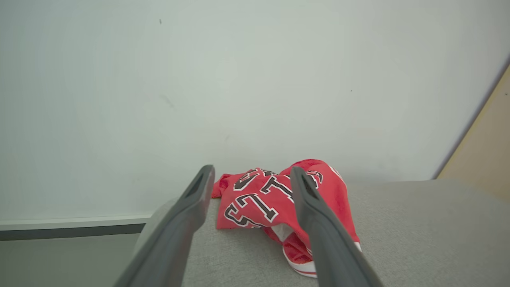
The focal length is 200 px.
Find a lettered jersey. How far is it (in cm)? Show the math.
Position in the image: (255, 203)
Opposite edges: (277, 174), (295, 270)
Span in pixels = √((295 - 277)² + (270 - 174)²) = 98 px
Actual span ≈ 11.2 cm
Depth = focal length × actual span / span in pixels = 200 × 11.2 / 98 = 22.9 cm
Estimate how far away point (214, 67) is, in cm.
46.3
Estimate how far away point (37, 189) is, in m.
0.466
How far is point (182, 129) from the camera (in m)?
0.511
